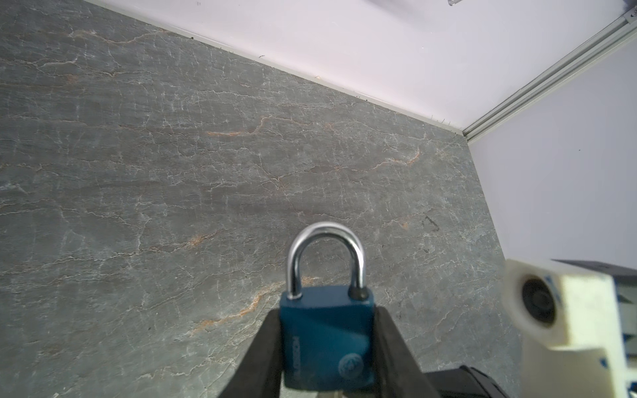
What's the additional depth of the surface at (290, 146) compared with the surface at (100, 321), in cm?
Answer: 18.3 cm
What's the additional depth of the surface at (560, 206) compared with the surface at (88, 134), in cm?
Answer: 20.7 cm
What's the additional depth of the surface at (151, 160) compared with the surface at (107, 319), in cm?
Answer: 7.6 cm
